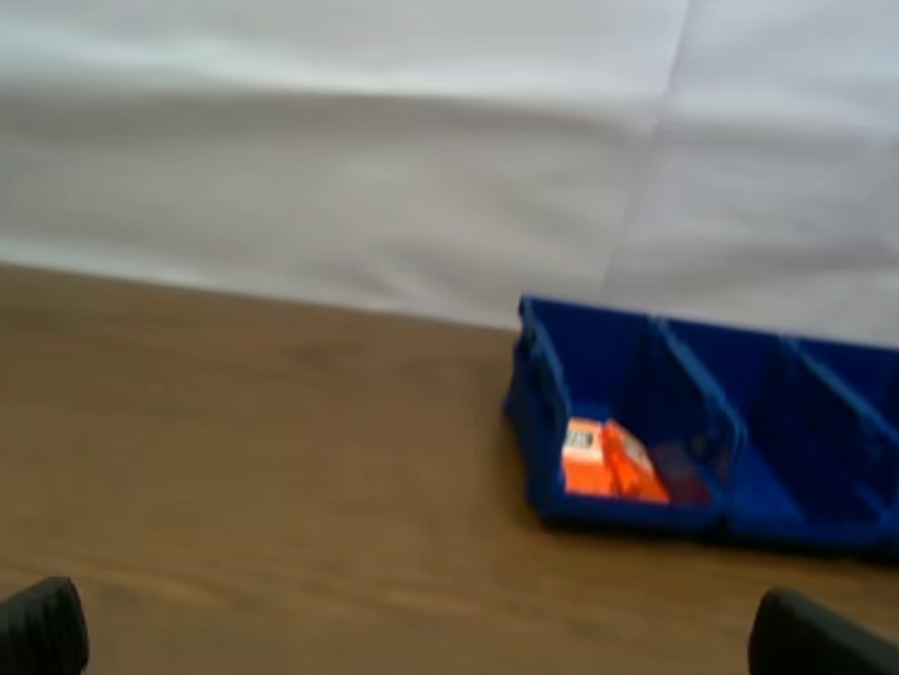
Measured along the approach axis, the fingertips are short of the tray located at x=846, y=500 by 27.6 cm.
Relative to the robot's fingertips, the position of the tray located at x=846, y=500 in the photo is higher.
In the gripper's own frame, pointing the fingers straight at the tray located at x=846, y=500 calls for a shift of 24.5 cm right and 17.5 cm down.
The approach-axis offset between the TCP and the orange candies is 27.9 cm.
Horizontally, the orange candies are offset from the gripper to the right.
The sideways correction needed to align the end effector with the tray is 24.5 cm right.
